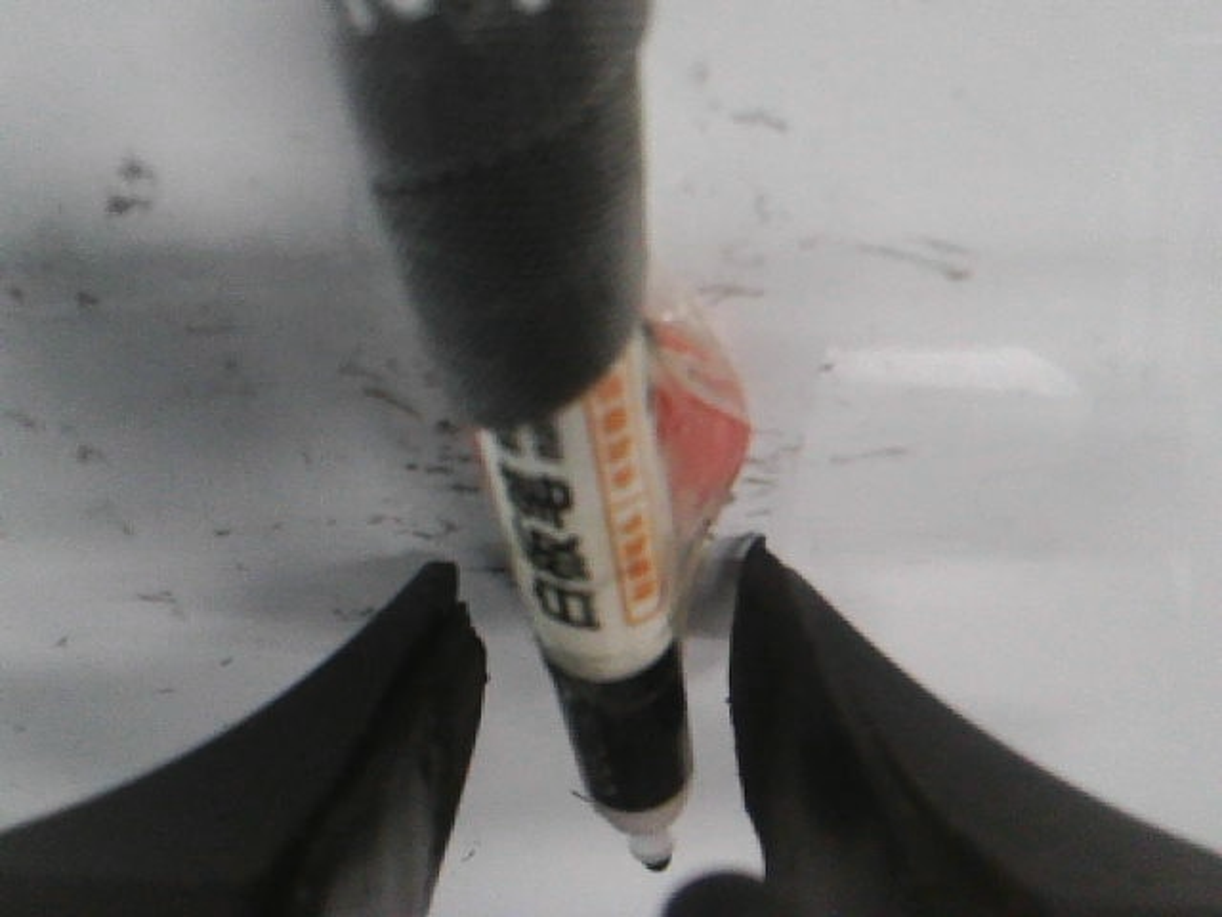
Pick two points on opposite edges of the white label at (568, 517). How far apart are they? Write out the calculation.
Actual size ≈ 1.6 cm
Edges: (503, 528), (667, 502)
Size in the image = √((667 − 503)² + (528 − 502)²) = 166 px
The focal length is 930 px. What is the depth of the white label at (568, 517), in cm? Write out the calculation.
Depth = focal length × actual size / size in the image = 930 × 1.6 / 166 = 9.0 cm
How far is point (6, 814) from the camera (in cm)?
18.1
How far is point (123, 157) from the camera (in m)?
0.087
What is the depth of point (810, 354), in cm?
10.1
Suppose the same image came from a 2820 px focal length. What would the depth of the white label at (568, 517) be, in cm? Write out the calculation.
Depth = focal length × actual size / size in the image = 2820 × 1.6 / 166 = 27.2 cm
